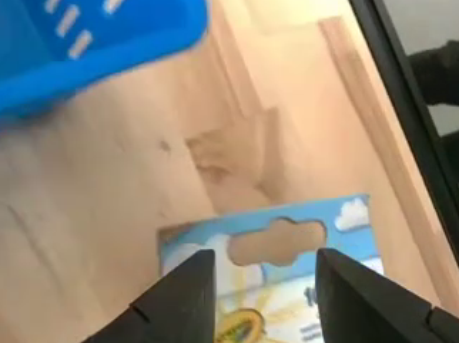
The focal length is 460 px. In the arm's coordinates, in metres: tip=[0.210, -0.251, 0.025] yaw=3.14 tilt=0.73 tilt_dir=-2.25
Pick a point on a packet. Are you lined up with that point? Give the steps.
Packet: pixel (270, 312)
Spot straight below the gripper: (203, 268)
Gap right in the image ≈ 0.024 m
Gap up in the image ≈ -0.014 m
Image right, in the arm's axes = (cos(yaw), sin(yaw)) = (cos(3.14), sin(3.14)) = (-1.000, 0.002)
Image up, in the arm's axes = (-sin(yaw), cos(yaw)) = (-0.002, -1.000)
Move = gap right * image right + gap up * image up = 0.024 * (-1.000, 0.002) + (-0.014) * (-0.002, -1.000) = (-0.024, 0.014) m
Target = tip + move = (0.210, -0.251) + (-0.024, 0.014) = (0.186, -0.237) m
Length of the move = sqrt((-0.024)^2 + 0.014^2) = 0.028 m
Lined up (within 0.02 m)? 0.028 >= 0.02, so no
